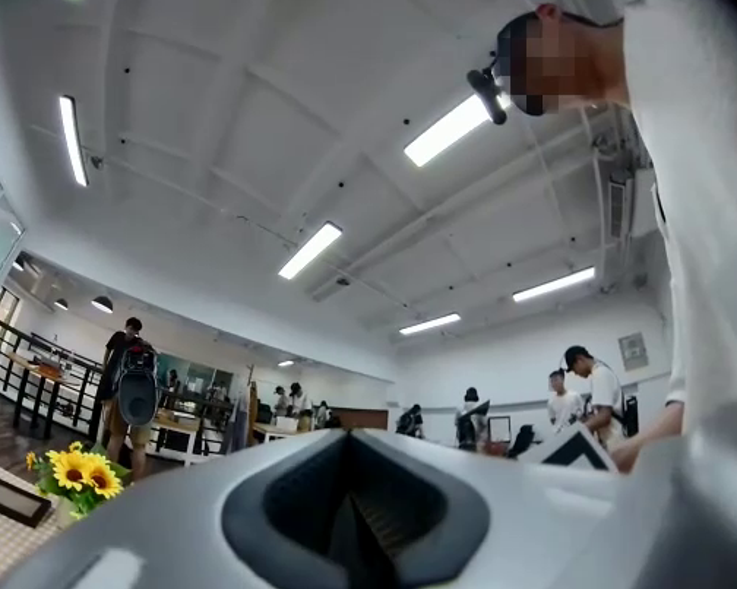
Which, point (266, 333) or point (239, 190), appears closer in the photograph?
point (239, 190)

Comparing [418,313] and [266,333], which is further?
[418,313]

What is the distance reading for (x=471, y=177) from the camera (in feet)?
7.65

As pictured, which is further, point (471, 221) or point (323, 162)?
point (471, 221)

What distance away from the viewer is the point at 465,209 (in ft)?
8.39

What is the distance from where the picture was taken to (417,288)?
401.0 centimetres

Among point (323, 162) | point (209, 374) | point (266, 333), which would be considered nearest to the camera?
point (323, 162)

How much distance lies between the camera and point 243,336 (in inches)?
125.07

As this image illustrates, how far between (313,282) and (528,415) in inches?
185.90

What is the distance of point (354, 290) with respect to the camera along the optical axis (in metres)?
4.18

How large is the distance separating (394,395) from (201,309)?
4.61 metres

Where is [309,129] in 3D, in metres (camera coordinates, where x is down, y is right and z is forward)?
(-1.794, -0.582, 2.051)

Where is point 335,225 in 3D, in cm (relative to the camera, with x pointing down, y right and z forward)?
(-67.7, -31.1, 211.0)

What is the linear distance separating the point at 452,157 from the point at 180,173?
3.45 meters

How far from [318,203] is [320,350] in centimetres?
267.7

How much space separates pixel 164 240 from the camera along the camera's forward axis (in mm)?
2676

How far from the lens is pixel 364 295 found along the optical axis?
433.5 cm

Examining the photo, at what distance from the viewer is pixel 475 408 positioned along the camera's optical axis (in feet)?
5.08

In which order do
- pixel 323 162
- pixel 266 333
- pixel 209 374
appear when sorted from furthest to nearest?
pixel 209 374
pixel 266 333
pixel 323 162

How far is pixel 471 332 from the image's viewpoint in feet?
15.40

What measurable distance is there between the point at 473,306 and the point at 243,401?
433.4cm

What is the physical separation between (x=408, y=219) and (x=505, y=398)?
3.67m

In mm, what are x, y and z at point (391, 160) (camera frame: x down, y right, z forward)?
(-1474, 270, 2267)
